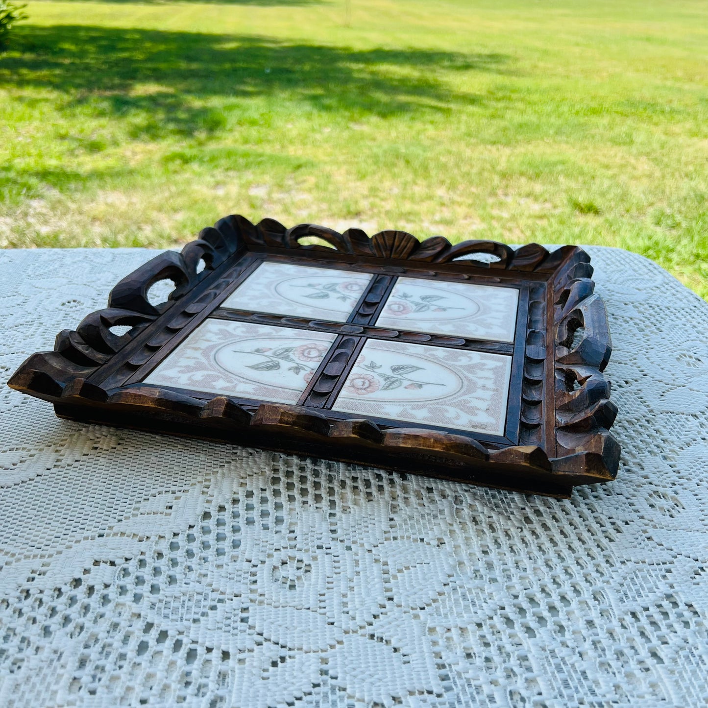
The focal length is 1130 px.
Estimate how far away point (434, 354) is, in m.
0.737
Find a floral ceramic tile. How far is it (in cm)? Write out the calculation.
Location: (244, 360)
Endpoints: (145, 378), (324, 356)
Size in the image = sqrt((324 - 145)^2 + (378 - 356)^2) = 180 px
Actual size ≈ 11.5 cm
Depth = focal length * actual size / size in the image = 1130 * 11.5 / 180 = 72.2 cm
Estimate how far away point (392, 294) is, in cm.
83.4
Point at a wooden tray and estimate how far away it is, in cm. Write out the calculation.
Location: (353, 352)
Endpoints: (30, 356), (608, 381)
Size in the image = sqrt((608 - 30)^2 + (381 - 356)^2) = 579 px
Actual size ≈ 36.9 cm
Depth = focal length * actual size / size in the image = 1130 * 36.9 / 579 = 72.0 cm
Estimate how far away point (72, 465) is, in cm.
66.2
